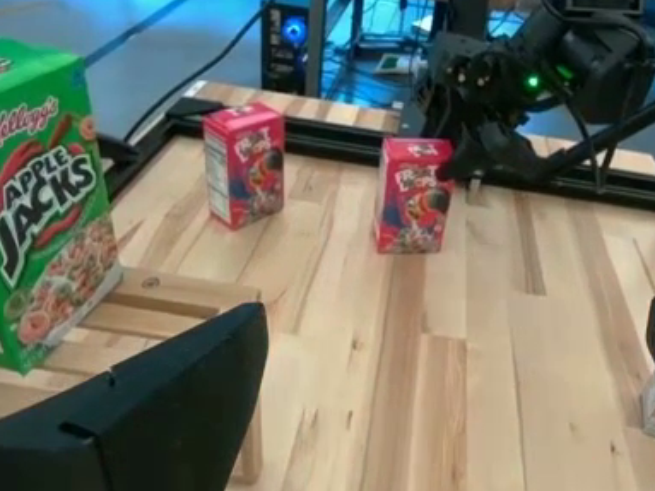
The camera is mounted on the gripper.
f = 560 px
> Need the camera-distance difference: the surface at (127, 79) minus the surface at (74, 98). [centimetres]
285.8 centimeters.
> Depth estimate for the surface at (618, 88), please. [centimetres]
41.7 centimeters.
> Which one's further back, the surface at (35, 57) or the surface at (460, 348)?
The surface at (460, 348).
> Tell me the distance from the camera to the surface at (611, 189). [centimetres]
75.7 centimeters.
